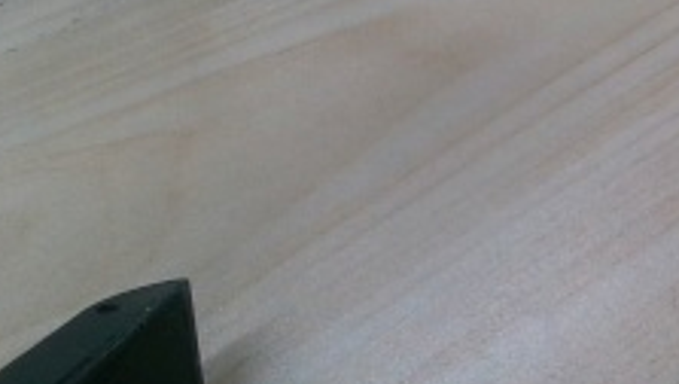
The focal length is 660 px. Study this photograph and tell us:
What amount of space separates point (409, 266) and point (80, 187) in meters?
0.067

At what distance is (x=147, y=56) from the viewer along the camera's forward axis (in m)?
0.157

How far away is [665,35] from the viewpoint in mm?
144

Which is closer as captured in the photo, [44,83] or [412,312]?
[412,312]

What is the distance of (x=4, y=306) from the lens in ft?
0.392

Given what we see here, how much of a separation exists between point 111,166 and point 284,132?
0.113 feet

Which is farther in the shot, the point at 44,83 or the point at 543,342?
the point at 44,83

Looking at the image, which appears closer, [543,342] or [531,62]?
[543,342]

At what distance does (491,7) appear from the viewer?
153mm

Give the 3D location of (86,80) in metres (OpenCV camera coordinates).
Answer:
(-0.053, -0.023, 0.155)

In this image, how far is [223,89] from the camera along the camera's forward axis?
150 mm

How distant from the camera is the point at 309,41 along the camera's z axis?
15.4 cm

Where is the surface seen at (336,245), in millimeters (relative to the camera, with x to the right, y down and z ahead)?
(0, 10, 126)

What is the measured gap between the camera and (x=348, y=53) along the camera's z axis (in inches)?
5.96

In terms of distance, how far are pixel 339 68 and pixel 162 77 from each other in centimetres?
3.8

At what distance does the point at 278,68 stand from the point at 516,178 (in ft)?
0.189

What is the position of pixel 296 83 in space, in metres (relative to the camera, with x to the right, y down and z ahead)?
(-0.008, -0.023, 0.148)

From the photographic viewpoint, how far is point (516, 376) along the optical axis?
106 millimetres

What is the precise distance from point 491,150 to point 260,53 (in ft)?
0.185

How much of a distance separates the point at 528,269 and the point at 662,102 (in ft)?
0.166

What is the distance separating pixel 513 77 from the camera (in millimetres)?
142
